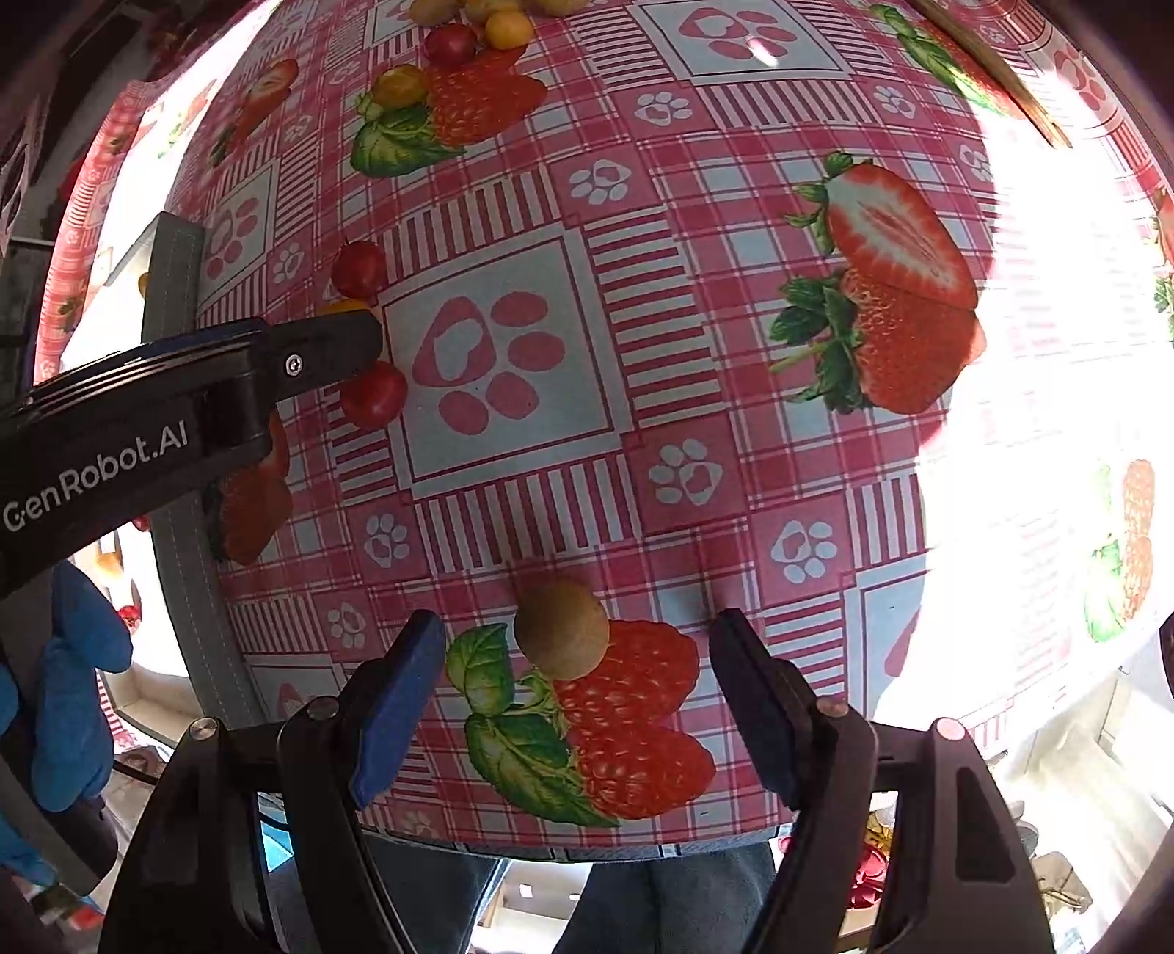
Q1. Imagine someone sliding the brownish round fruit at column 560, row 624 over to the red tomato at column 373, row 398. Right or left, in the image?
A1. Left

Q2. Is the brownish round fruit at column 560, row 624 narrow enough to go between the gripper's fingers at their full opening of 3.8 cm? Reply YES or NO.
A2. YES

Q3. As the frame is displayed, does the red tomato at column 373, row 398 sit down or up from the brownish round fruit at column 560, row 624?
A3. Up

